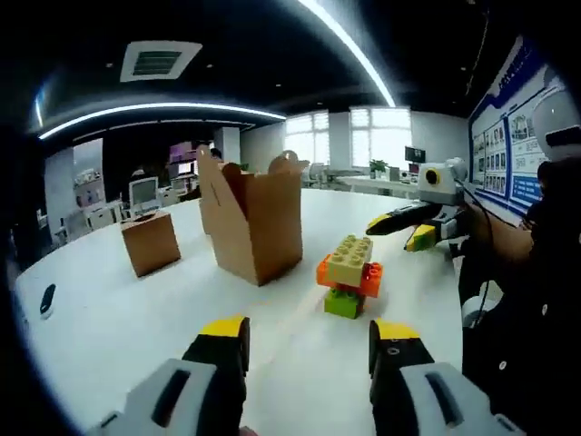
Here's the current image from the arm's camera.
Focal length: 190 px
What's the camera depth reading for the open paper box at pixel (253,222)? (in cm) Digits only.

20

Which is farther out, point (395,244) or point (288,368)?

point (395,244)

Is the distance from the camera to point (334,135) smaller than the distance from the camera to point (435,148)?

No.

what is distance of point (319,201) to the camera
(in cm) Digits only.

73

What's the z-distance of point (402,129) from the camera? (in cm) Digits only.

366

